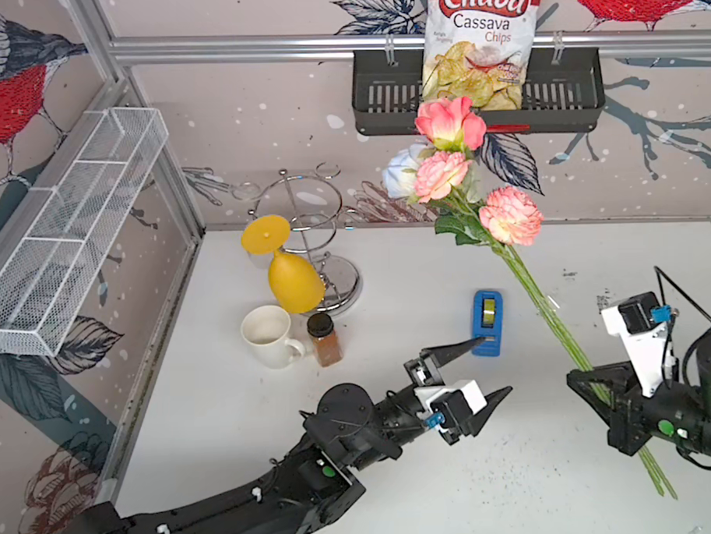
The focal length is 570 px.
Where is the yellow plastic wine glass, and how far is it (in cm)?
(294, 284), 92.1 cm
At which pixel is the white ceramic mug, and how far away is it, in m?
(265, 327), 0.989 m
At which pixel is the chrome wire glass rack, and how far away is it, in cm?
(310, 203), 123.4 cm
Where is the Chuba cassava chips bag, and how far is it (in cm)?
(479, 30), 85.7 cm
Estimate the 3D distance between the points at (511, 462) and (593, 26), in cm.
73.5
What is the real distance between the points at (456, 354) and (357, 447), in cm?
15.3
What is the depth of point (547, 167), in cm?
118.8
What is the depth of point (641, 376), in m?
0.537
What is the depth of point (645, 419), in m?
0.541
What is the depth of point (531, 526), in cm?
83.9
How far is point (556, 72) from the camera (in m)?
0.958
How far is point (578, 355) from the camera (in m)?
0.614
